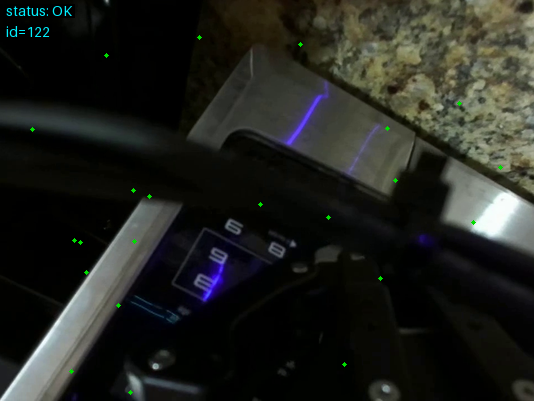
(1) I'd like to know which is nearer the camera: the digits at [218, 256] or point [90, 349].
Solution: Looking at the digits at [218, 256] and point [90, 349], the camera sits closer to point [90, 349].
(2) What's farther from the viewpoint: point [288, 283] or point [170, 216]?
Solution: Ranking point [288, 283] and point [170, 216] by depth, the farther comes out as point [170, 216].
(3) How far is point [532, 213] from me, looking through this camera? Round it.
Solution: Looking through the camera, point [532, 213] is about 21cm away.
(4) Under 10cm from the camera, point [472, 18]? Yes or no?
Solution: no
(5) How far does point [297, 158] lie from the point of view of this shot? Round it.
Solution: Looking through the camera, point [297, 158] is about 18cm away.
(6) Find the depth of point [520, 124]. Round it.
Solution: In this image, the depth of point [520, 124] is roughly 21cm.
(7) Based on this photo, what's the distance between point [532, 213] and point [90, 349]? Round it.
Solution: The vector from point [532, 213] to point [90, 349] has a length of 22cm.
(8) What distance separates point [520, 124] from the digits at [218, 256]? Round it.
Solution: The straight-line distance between point [520, 124] and the digits at [218, 256] is 17cm.
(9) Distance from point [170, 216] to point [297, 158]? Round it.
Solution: The distance from point [297, 158] to point [170, 216] is 6cm.
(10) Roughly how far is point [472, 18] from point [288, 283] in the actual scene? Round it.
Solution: The distance separating point [472, 18] and point [288, 283] is roughly 15cm.
